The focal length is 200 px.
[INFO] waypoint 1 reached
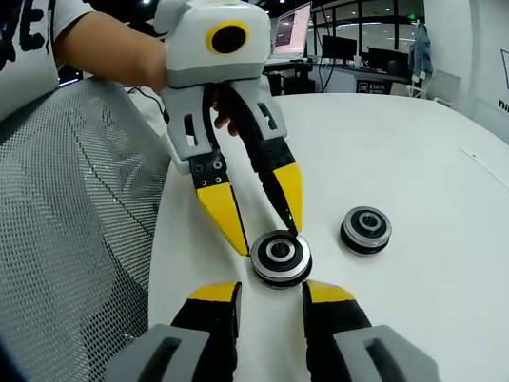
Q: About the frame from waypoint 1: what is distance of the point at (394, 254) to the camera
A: 133 millimeters
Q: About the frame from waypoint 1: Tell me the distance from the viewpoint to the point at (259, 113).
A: 143 millimeters
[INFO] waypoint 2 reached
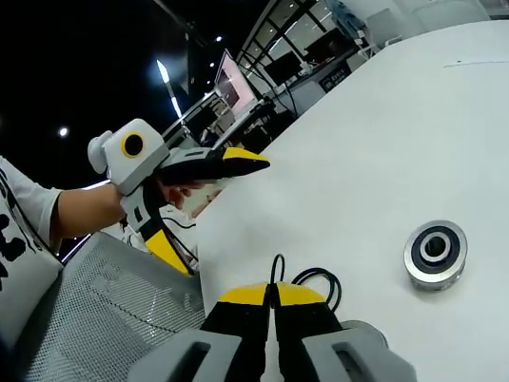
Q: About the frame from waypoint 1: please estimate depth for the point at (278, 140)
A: 142 millimeters
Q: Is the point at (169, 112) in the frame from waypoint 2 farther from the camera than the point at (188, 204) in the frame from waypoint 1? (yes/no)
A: yes
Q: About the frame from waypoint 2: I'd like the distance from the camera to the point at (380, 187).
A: 169 millimeters
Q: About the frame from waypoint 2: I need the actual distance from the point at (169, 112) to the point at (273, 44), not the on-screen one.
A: 2762 millimeters
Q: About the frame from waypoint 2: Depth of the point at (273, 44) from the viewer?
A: 3340 millimeters
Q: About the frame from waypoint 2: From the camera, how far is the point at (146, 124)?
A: 200 millimeters
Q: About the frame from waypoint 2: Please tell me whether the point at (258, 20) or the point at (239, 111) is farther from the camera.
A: the point at (258, 20)
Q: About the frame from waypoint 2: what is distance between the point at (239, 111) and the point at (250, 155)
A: 665 millimeters
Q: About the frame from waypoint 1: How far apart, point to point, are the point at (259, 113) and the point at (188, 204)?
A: 128 millimeters
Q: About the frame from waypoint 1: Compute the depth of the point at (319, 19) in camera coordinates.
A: 3009 millimeters
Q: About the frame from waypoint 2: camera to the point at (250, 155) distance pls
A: 210 millimeters
